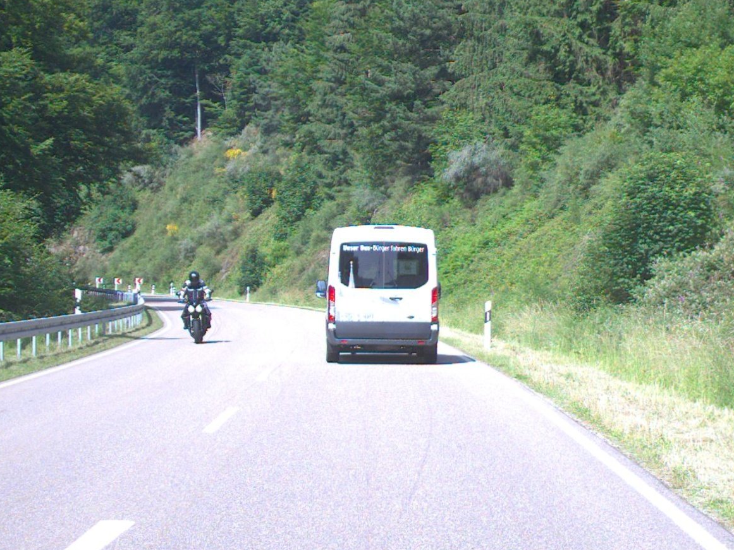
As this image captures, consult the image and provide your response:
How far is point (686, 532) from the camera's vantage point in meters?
13.1

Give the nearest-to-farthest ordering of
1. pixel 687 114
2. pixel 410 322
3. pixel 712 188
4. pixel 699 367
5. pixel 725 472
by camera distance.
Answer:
pixel 725 472, pixel 699 367, pixel 410 322, pixel 712 188, pixel 687 114

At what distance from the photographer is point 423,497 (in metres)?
15.1

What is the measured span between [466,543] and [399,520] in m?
1.28

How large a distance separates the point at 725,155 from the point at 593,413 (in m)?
36.0

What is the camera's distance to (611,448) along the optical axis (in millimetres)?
19411

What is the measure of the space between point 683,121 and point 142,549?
54030 mm

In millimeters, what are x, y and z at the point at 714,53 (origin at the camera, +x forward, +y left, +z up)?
(69901, -11257, 7140)

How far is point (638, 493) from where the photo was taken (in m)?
15.4

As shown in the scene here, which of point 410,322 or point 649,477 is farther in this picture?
point 410,322

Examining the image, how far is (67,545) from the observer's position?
12394 millimetres

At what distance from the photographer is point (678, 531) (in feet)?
43.0

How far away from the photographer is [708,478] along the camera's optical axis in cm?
1613

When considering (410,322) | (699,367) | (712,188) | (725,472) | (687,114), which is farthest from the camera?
(687,114)

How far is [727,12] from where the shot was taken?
75321 millimetres

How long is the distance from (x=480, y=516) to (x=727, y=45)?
58468 millimetres

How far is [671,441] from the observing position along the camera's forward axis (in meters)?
19.5

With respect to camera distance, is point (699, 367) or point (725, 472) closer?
point (725, 472)

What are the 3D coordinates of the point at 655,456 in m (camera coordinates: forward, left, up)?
(18.75, -2.50, -1.57)

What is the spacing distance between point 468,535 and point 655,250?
39148 millimetres

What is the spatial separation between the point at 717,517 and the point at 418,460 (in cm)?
445

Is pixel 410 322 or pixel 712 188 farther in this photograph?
pixel 712 188

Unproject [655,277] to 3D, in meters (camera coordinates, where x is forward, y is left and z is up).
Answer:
(51.43, -6.87, -0.06)
